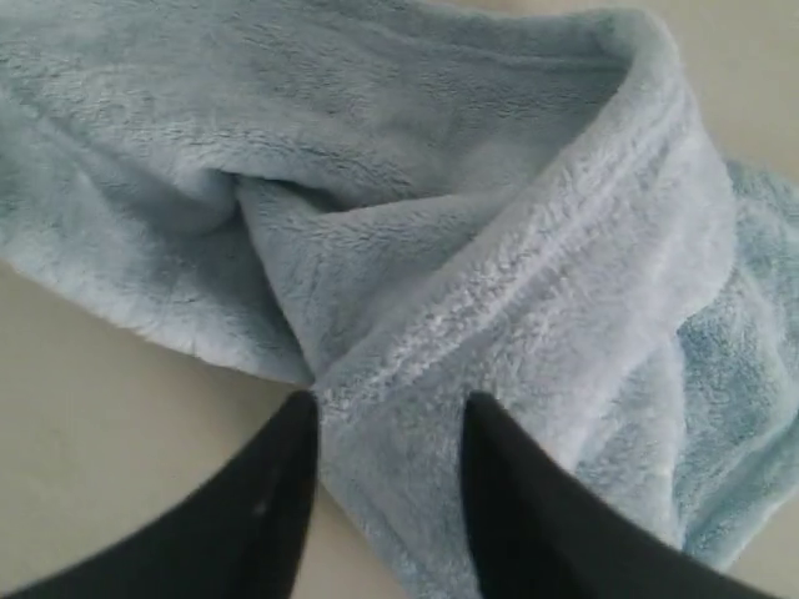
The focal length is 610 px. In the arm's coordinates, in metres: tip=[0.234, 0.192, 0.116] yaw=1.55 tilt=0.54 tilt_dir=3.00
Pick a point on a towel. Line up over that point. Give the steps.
Towel: at (287, 174)
Spot straight below the gripper: (366, 410)
Error right in the picture ≈ -0.032 m
Error up in the picture ≈ 0.086 m
Picture right, in the arm's axes = (cos(yaw), sin(yaw)) = (cos(1.55), sin(1.55)) = (0.021, 1.000)
Picture up, in the arm's axes = (-sin(yaw), cos(yaw)) = (-1.000, 0.021)
Move = error right × picture right + error up × picture up = -0.032 × (0.021, 1.000) + 0.086 × (-1.000, 0.021) = (-0.087, -0.030) m
Target = tip + move = (0.234, 0.192) + (-0.087, -0.030) = (0.147, 0.162) m
Length of the move = √((-0.087)² + (-0.030)²) = 0.092 m
Already lined up (within 0.02 m)? 0.092 ≥ 0.02, so no
